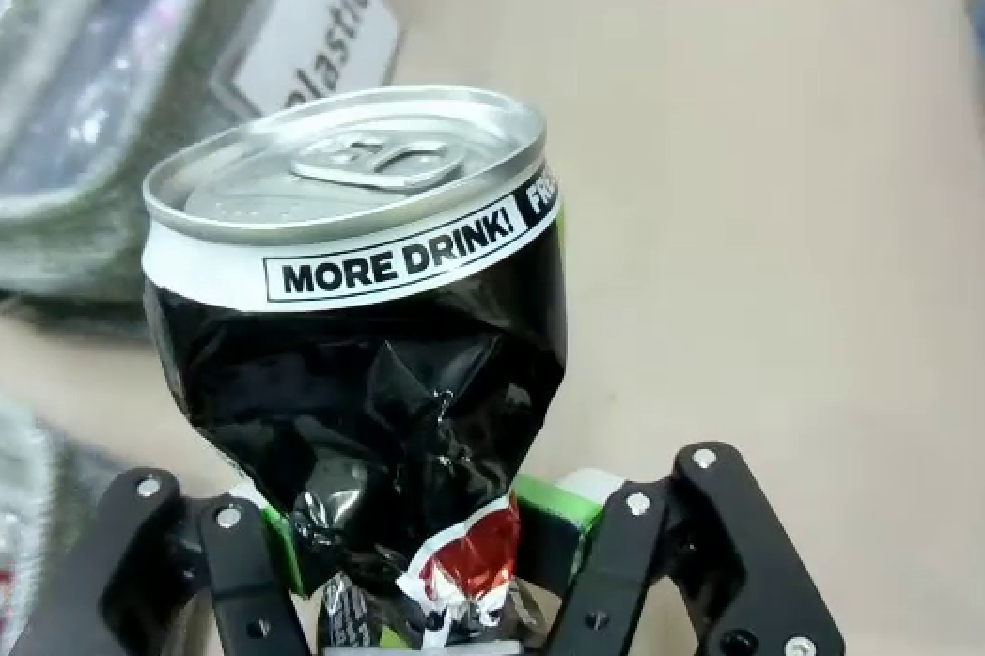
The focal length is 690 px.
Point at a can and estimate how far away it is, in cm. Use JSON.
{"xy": [352, 264], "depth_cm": 8.5}
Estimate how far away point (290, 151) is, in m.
0.108
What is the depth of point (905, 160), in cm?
24.9
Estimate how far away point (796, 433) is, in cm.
20.4
